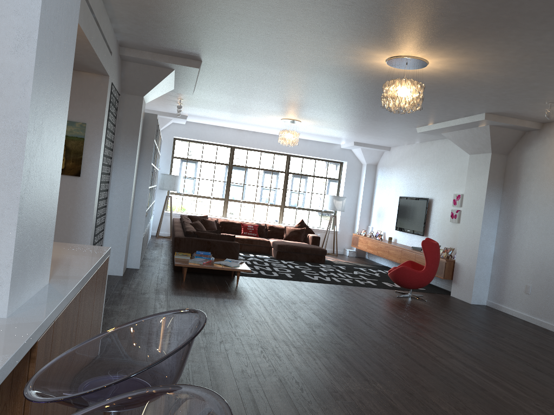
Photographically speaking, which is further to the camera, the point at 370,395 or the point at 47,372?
the point at 370,395

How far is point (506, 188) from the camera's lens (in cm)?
795

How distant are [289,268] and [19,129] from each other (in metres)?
7.98

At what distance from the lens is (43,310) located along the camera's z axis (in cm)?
182

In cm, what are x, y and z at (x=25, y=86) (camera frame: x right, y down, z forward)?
(-87, -42, 166)

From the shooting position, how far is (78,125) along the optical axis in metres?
5.33

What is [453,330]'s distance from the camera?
5998 millimetres

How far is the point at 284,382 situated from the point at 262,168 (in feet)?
32.0

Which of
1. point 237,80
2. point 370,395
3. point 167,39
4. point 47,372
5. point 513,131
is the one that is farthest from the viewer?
point 513,131

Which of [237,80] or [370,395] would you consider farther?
[237,80]

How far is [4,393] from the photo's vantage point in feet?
5.38

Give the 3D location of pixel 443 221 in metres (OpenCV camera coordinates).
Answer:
(3.34, 0.28, 9.64)

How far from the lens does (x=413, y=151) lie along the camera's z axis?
36.6 ft

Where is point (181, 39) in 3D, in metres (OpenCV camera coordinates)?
(-1.06, -1.87, 5.31)

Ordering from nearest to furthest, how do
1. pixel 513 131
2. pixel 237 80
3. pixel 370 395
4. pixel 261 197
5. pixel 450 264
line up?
pixel 370 395
pixel 237 80
pixel 513 131
pixel 450 264
pixel 261 197

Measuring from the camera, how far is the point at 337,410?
3.26 meters

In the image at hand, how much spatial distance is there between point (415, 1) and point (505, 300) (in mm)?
5695

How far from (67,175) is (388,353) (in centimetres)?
393

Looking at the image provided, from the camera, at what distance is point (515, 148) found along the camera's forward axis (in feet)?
25.7

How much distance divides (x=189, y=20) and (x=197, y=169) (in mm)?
8156

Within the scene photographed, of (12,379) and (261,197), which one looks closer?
(12,379)

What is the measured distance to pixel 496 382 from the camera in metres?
4.25

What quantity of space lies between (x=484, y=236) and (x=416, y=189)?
296 cm
